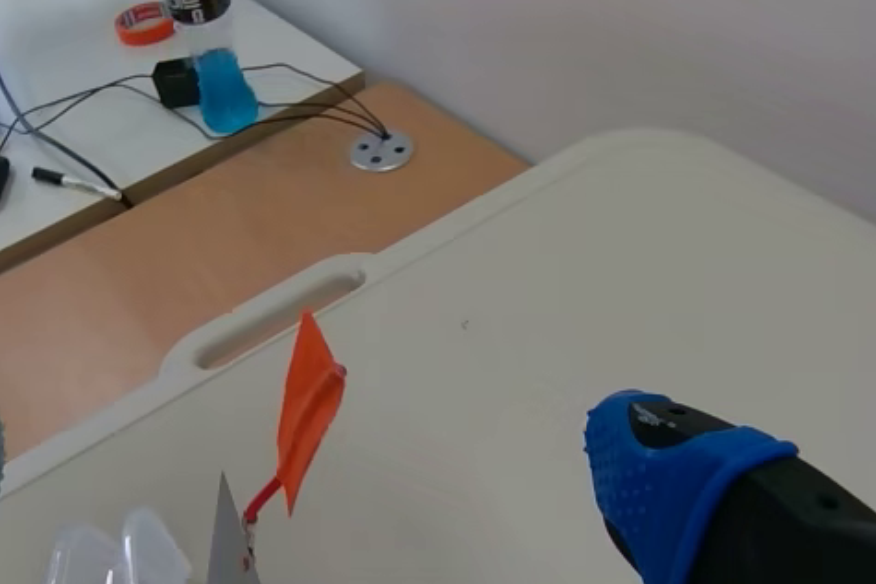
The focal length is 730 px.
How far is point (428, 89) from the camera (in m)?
0.858
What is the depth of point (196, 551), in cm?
30.5
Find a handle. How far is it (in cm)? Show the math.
Location: (259, 319)
Edge pixels: (159, 376), (370, 256)
Size in the image = sqrt((370 - 159)^2 + (376 - 256)^2) = 243 px
Real size ≈ 13.4 cm
Depth = focal length * real size / size in the image = 730 * 13.4 / 243 = 40.3 cm
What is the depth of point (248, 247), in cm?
75.0
